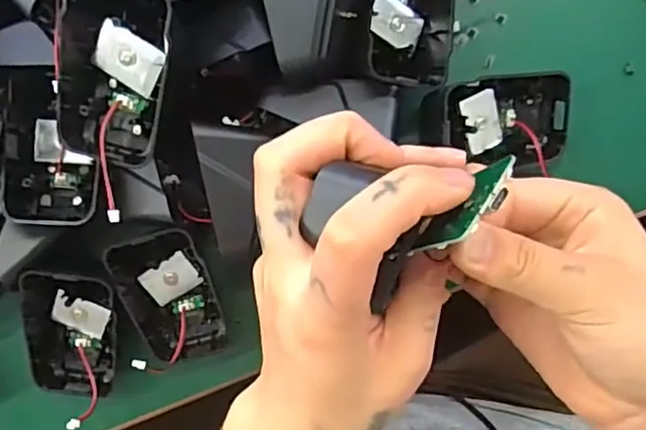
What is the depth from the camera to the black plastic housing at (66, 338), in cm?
31.2
